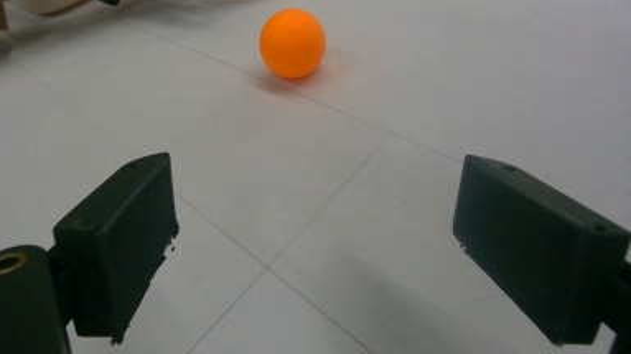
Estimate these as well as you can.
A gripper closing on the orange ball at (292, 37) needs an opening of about 3.8 centimetres.
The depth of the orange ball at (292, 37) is 20.0 centimetres.
